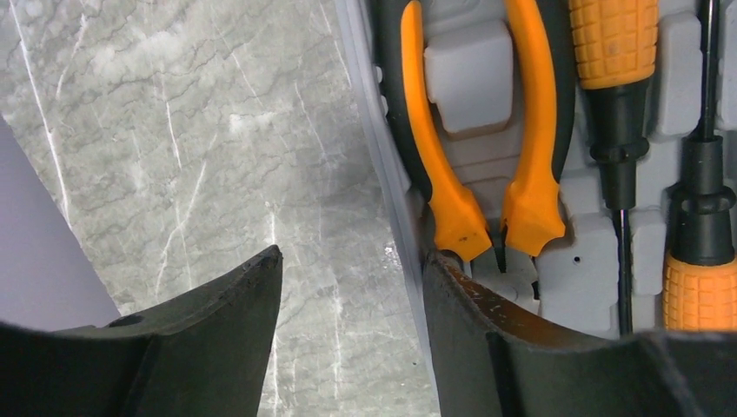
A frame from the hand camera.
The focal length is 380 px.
1. Could you figure out which of the spot at pixel (699, 61) and the spot at pixel (48, 186) is farther away? Use a full sentence.
Ranking the spot at pixel (699, 61) and the spot at pixel (48, 186) by depth, the farther comes out as the spot at pixel (48, 186).
2. Could you figure out which of the spot at pixel (547, 236) and the spot at pixel (406, 329) is farther away? Use a full sentence.
Ranking the spot at pixel (547, 236) and the spot at pixel (406, 329) by depth, the farther comes out as the spot at pixel (406, 329).
3. Could you figure out which of the spot at pixel (444, 66) and the spot at pixel (497, 233) is farther away? Use a full sentence.
Ranking the spot at pixel (444, 66) and the spot at pixel (497, 233) by depth, the farther comes out as the spot at pixel (497, 233).
4. Using depth, how far is the spot at pixel (547, 236) from the spot at pixel (586, 193)? Reply in plain English.
Straight-line distance, the spot at pixel (547, 236) to the spot at pixel (586, 193): 0.024 meters.
5. the depth at the spot at pixel (586, 193)? Use a full sentence.
From where the picture was taken, the spot at pixel (586, 193) is about 0.147 meters away.
6. Checking: how far is the spot at pixel (497, 233) from the spot at pixel (699, 61)? Use a full sentence.
The distance of the spot at pixel (497, 233) from the spot at pixel (699, 61) is about 0.088 meters.
7. Length of the straight line joining the spot at pixel (444, 66) and the spot at pixel (406, 329)? Use a full sentence.
The real-world distance between the spot at pixel (444, 66) and the spot at pixel (406, 329) is approximately 0.125 meters.
